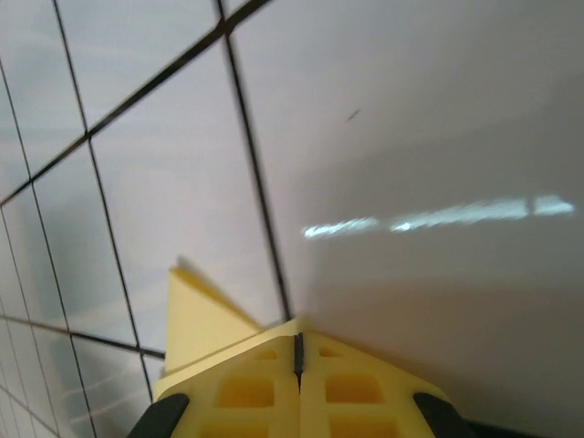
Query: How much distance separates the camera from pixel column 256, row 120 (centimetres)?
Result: Somewhere near 9.3 centimetres.
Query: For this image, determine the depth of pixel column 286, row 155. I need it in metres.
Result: The depth is 0.089 metres.
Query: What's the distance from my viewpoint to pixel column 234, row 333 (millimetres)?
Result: Roughly 113 millimetres from the viewpoint.
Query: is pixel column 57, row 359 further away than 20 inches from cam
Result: no
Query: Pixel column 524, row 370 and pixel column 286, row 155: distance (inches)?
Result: Somewhere around 2.6 inches.
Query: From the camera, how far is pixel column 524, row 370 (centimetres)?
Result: Its depth is about 6.3 centimetres.
